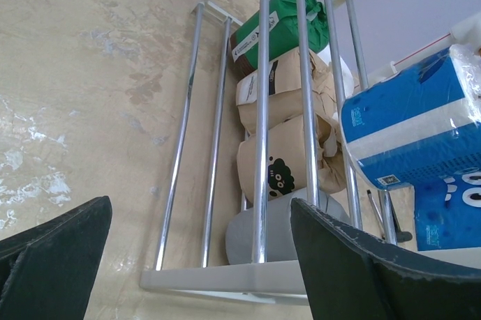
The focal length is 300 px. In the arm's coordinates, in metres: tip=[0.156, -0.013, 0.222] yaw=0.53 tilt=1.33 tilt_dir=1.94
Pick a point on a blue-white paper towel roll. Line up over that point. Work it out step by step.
Blue-white paper towel roll: pixel (423, 124)
Going straight down, the gripper lands at: (91, 250)
Offset right in the image ≈ 0.185 m
Offset up in the image ≈ 0.086 m
Image right, in the arm's axes = (cos(yaw), sin(yaw)) = (cos(0.53), sin(0.53)) = (0.863, 0.506)
Image up, in the arm's axes = (-sin(yaw), cos(yaw)) = (-0.506, 0.863)
Move = offset right × image right + offset up × image up = 0.185 × (0.863, 0.506) + 0.086 × (-0.506, 0.863) = (0.116, 0.168) m
Goal = tip + move = (0.156, -0.013) + (0.116, 0.168) = (0.272, 0.155) m
Length of the move = √(0.116² + 0.168²) = 0.204 m
Lined up before the move (within 0.02 m)? 0.204 ≥ 0.02, so no
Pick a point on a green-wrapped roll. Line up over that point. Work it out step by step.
Green-wrapped roll: pixel (283, 35)
Going straight down, the gripper lands at: (91, 250)
Offset right in the image ≈ 0.181 m
Offset up in the image ≈ 0.293 m
Image right, in the arm's axes = (cos(yaw), sin(yaw)) = (cos(0.53), sin(0.53)) = (0.863, 0.506)
Image up, in the arm's axes = (-sin(yaw), cos(yaw)) = (-0.506, 0.863)
Move = offset right × image right + offset up × image up = 0.181 × (0.863, 0.506) + 0.293 × (-0.506, 0.863) = (0.008, 0.344) m
Goal = tip + move = (0.156, -0.013) + (0.008, 0.344) = (0.164, 0.331) m
Length of the move = √(0.008² + 0.344²) = 0.344 m
Lined up before the move (within 0.02 m)? 0.344 ≥ 0.02, so no
